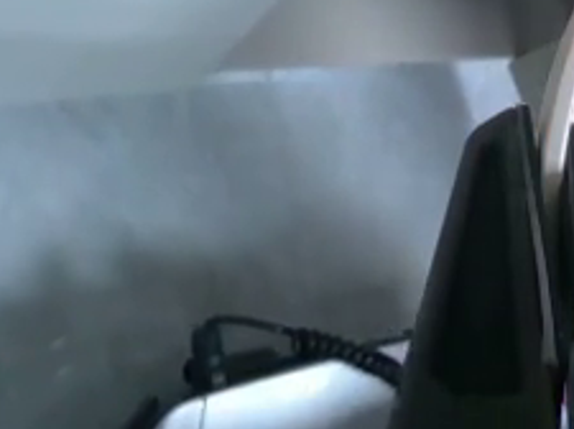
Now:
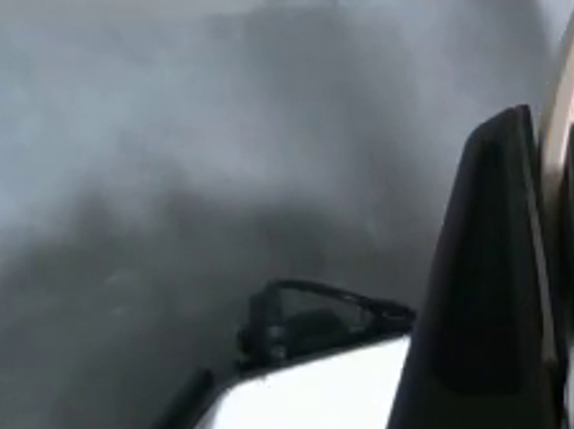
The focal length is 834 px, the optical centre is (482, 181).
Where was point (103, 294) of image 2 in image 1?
[62, 345]
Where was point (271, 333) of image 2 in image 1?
[212, 361]
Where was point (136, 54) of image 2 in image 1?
[91, 130]
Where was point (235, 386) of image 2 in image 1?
[181, 406]
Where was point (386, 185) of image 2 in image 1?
[319, 239]
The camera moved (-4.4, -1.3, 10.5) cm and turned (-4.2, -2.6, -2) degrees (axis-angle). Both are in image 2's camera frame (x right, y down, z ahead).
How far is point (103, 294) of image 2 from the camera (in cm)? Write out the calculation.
Match in image 1: (62, 345)
Lens distortion: small
Without the rotation = (62, 345) rotated by (4.2, 2.6, 2) degrees = (108, 266)
Parallax in y = 266 − 294 = -28 px
Pixels from centre = 266 − 181 = 85 px
Depth = (focal length × move down − pixels from centre × move ahead) / parallax = (834 × (-1.3) − 85 × 10.5) / (-28) = (-1084.2 − 892.5) / (-28) = -1976.7 / (-28) = 70.6 cm
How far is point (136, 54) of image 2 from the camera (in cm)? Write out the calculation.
Match in image 1: (91, 130)
Lens distortion: small
Without the rotation = (91, 130) rotated by (4.2, 2.6, 2) degrees = (136, 57)
Parallax in y = 57 − 54 = 3 px, too small to triangulate
Depth ≈ 70.1 cm
